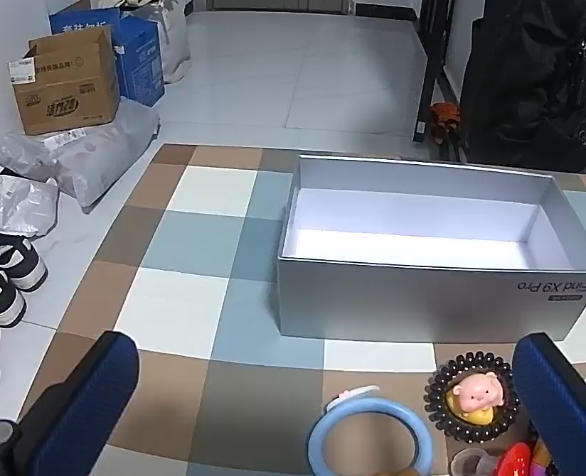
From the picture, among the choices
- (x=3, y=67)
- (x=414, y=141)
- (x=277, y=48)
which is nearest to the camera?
(x=3, y=67)

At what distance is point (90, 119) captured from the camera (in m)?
1.016

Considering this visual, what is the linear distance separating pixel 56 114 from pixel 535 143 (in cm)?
106.2

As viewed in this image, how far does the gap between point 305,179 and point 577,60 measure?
39.1 cm

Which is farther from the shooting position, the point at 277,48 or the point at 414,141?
the point at 277,48

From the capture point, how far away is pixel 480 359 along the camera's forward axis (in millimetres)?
217

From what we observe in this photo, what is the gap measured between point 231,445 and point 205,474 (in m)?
0.020

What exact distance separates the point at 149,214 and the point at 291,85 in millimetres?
1307

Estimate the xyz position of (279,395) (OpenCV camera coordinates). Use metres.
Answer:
(-0.008, 0.083, 0.220)

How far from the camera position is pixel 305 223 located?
0.311 meters

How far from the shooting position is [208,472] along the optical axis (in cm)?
18.6

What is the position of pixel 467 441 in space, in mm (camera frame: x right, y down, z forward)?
(87, 105, 194)

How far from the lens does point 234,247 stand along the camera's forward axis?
0.992 ft

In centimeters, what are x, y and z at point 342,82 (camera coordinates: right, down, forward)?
(18.0, -58.0, 155.0)

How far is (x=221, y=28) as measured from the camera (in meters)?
2.052

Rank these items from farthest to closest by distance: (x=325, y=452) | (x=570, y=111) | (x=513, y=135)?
(x=513, y=135) > (x=570, y=111) > (x=325, y=452)

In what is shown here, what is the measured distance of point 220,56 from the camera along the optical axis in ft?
5.697

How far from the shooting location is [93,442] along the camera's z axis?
3.17 inches

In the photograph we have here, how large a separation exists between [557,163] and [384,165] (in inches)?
14.59

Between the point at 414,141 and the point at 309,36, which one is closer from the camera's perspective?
the point at 414,141

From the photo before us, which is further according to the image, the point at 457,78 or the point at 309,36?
the point at 309,36

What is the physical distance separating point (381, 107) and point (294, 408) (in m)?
1.325

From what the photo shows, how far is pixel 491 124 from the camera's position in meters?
0.554
